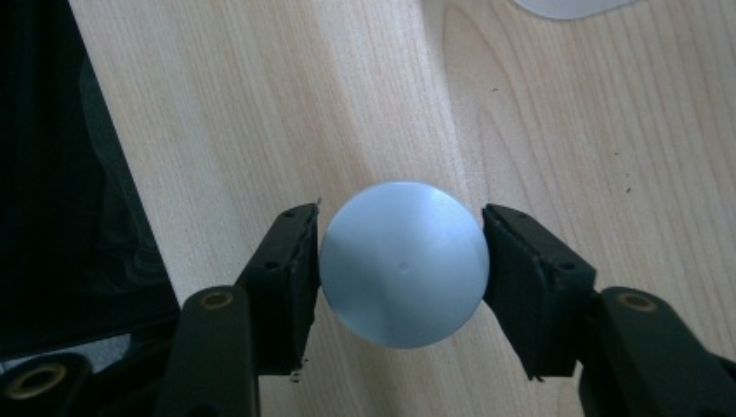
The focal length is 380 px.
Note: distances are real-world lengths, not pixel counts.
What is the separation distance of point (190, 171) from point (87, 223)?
5.59 inches

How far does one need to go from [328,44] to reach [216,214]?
0.249ft

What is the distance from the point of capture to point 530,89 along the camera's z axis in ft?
0.444

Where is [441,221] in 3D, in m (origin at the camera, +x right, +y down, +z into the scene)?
(0.017, 0.003, 0.083)

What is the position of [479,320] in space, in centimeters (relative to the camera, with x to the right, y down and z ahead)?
(4.3, 4.2, 14.2)

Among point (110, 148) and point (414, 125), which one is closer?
point (414, 125)

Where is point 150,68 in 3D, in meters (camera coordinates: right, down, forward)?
(-0.081, -0.052, 0.139)

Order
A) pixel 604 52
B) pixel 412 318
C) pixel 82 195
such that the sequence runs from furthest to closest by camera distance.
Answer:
1. pixel 82 195
2. pixel 604 52
3. pixel 412 318

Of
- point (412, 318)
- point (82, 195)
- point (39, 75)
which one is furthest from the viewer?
point (82, 195)

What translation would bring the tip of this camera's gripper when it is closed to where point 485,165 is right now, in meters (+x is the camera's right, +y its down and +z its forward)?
(0.035, -0.024, 0.026)

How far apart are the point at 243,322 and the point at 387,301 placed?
32mm

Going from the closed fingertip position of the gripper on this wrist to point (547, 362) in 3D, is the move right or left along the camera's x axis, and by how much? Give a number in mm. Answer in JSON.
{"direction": "right", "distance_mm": 26}

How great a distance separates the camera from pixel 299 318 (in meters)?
0.077

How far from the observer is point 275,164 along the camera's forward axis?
140 millimetres

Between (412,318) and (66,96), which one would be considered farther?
(66,96)

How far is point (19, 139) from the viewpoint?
20.2 cm

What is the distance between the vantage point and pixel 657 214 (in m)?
0.137

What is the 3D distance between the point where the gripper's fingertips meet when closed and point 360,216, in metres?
0.031

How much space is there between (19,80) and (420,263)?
0.786ft

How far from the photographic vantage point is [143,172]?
142mm

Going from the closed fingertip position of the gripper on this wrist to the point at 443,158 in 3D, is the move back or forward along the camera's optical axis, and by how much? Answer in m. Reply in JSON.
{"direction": "forward", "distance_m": 0.026}

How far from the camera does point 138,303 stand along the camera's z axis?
9.88 inches

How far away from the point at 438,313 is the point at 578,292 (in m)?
0.028

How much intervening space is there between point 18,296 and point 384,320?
26.0 cm

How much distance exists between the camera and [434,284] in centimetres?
8.2

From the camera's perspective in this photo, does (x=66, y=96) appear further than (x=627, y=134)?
Yes

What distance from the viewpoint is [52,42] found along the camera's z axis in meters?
0.203
